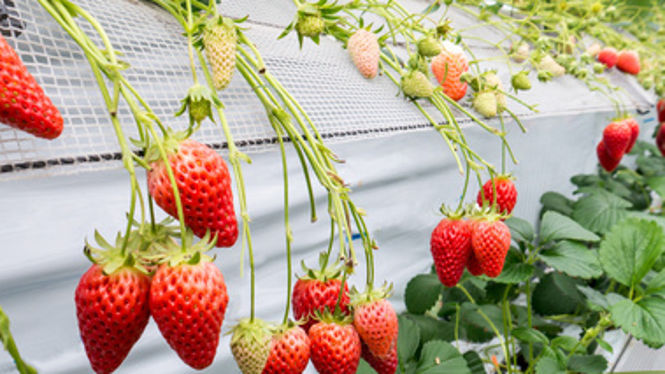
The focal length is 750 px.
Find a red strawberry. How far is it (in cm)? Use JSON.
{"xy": [190, 308], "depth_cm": 27.8}
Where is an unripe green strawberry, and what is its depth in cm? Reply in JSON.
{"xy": [221, 50], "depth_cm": 33.8}
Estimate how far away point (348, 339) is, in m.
0.376
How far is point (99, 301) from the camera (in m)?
0.278
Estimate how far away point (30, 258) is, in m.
0.362
